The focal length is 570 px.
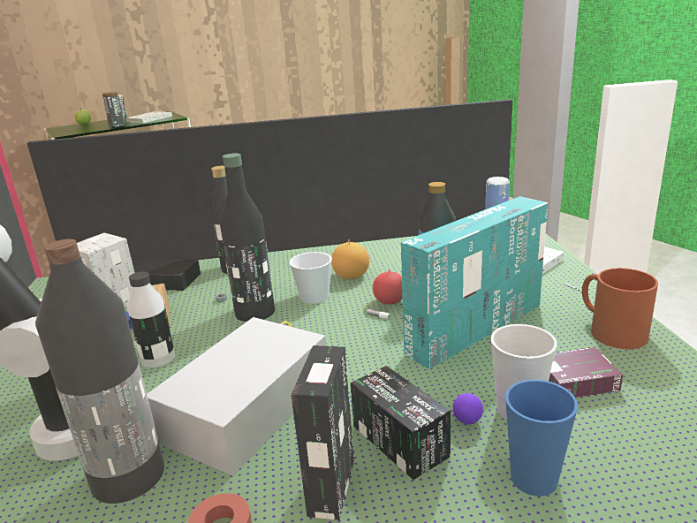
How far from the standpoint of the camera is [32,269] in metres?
2.368

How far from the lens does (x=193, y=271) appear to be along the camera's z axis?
3.993 ft

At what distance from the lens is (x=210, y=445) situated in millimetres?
691

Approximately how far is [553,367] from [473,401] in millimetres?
152

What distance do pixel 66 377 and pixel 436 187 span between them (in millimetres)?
672

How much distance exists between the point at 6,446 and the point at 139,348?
0.730 ft

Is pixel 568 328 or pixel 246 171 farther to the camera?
pixel 246 171

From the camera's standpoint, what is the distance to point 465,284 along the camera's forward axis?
86.5 cm

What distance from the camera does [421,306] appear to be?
83.5cm

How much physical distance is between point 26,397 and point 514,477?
0.720 m

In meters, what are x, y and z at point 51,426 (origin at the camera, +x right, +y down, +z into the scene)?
(-0.385, 0.214, 0.735)

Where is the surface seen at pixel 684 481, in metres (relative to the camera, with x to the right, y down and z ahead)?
(0.380, 0.249, 0.640)

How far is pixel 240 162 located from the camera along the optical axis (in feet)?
3.134

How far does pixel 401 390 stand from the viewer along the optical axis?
2.321 ft

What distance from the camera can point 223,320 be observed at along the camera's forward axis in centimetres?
105.4

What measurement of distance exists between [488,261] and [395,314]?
0.219 meters

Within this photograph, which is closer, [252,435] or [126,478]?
[126,478]

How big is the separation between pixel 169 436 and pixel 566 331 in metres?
0.640

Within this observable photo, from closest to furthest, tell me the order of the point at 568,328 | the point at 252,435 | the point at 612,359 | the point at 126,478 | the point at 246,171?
the point at 126,478 < the point at 252,435 < the point at 612,359 < the point at 568,328 < the point at 246,171

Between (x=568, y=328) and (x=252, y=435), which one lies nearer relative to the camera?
(x=252, y=435)

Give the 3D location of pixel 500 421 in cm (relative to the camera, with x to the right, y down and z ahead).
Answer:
(20.2, 21.3, 75.0)

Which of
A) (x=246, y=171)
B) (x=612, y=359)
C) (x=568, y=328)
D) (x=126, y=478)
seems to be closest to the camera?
(x=126, y=478)

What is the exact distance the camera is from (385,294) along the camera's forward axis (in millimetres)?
1036
